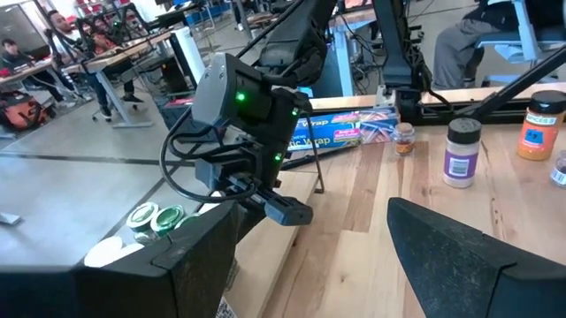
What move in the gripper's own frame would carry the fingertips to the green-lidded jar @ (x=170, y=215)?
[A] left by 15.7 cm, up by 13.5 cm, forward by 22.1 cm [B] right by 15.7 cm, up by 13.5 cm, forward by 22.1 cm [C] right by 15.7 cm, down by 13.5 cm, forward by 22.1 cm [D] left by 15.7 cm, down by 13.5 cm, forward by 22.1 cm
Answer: [D] left by 15.7 cm, down by 13.5 cm, forward by 22.1 cm
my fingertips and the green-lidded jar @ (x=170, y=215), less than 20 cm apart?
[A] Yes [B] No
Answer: [B] No
